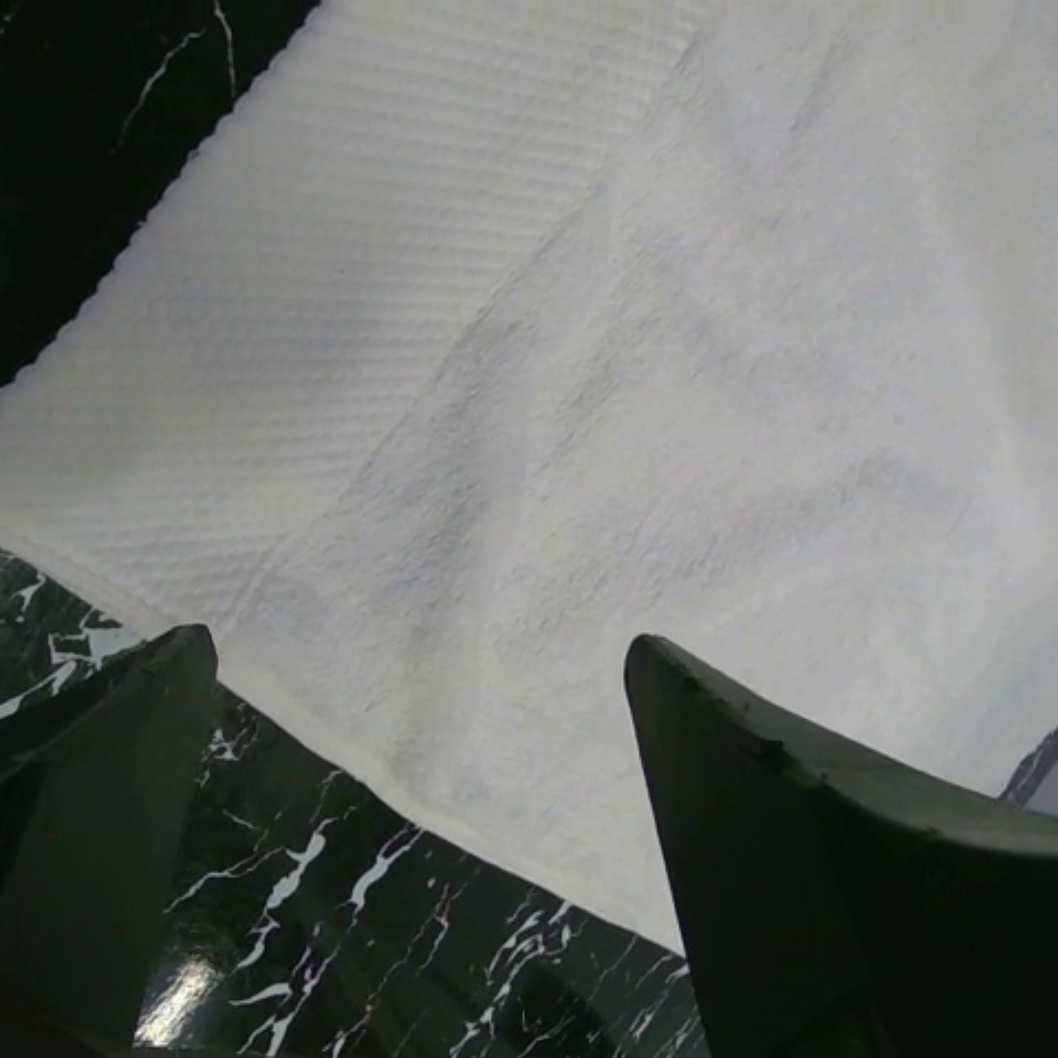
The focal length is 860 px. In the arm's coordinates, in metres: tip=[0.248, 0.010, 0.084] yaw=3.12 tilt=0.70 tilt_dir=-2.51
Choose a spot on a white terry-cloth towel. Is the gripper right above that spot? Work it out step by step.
White terry-cloth towel: pixel (552, 329)
Where the gripper would land: (251, 500)
Gap right in the picture ≈ 0.086 m
Gap up in the picture ≈ 0.031 m
Picture right, in the arm's axes = (cos(yaw), sin(yaw)) = (cos(3.12), sin(3.12)) = (-1.000, 0.022)
Picture up, in the arm's axes = (-sin(yaw), cos(yaw)) = (-0.022, -1.000)
Move = gap right · picture right + gap up · picture up = 0.086 · (-1.000, 0.022) + 0.031 · (-0.022, -1.000) = (-0.087, -0.029) m
New position = tip + move = (0.248, 0.010) + (-0.087, -0.029) = (0.161, -0.019) m
Distance to move = √((-0.087)² + (-0.029)²) = 0.092 m
Lined up (within 0.02 m)? 0.092 ≥ 0.02, so no
